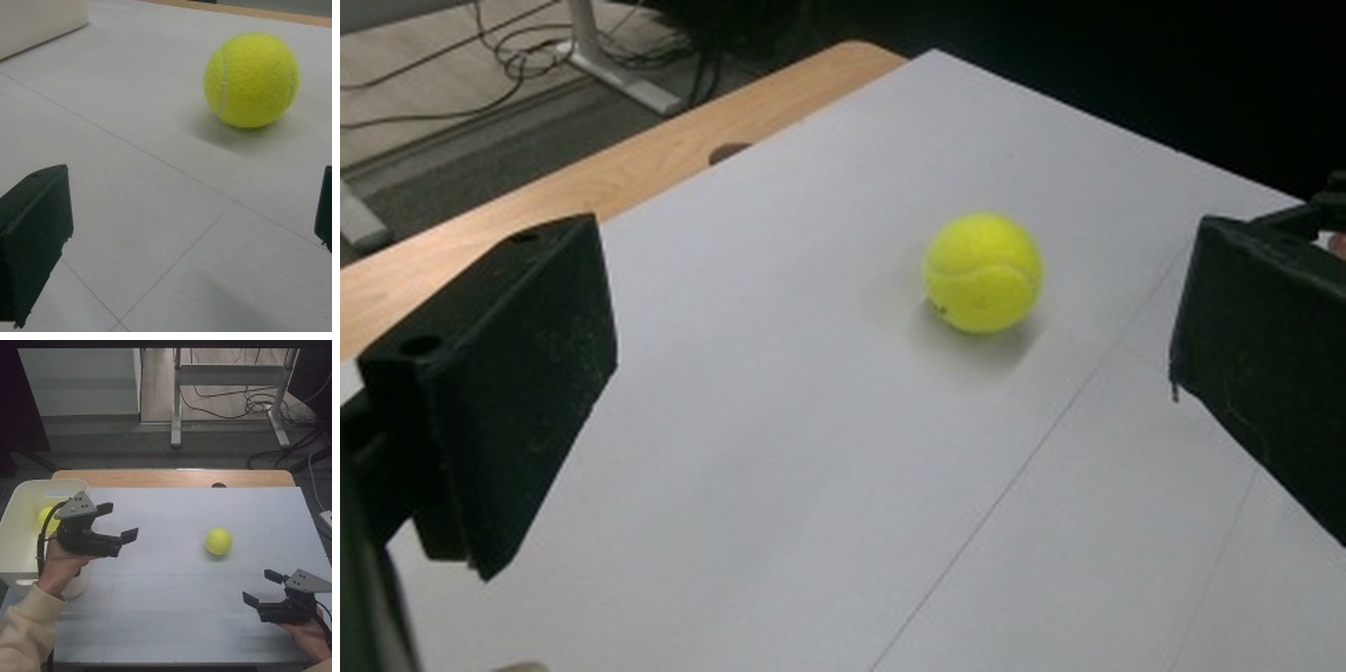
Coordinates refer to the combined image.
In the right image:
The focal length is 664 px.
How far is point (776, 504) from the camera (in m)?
0.302
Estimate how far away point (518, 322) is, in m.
0.074
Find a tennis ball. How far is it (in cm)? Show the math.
Location: (985, 273)
Endpoints: (983, 212), (983, 333)
Size in pixels = 333 - 212 = 121 px
Actual size ~ 6.7 cm
Depth = focal length * actual size / size in pixels = 664 * 6.7 / 121 = 36.8 cm
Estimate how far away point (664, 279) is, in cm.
40.2
